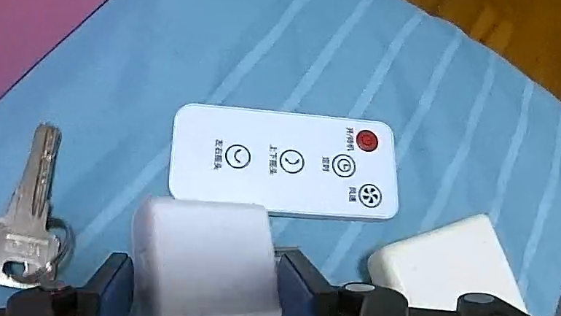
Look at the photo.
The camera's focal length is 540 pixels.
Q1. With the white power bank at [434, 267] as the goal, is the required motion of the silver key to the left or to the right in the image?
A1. right

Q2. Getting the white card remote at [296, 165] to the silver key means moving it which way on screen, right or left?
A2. left

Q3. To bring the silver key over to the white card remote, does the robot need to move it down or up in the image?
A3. up

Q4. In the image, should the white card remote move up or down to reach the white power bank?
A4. down

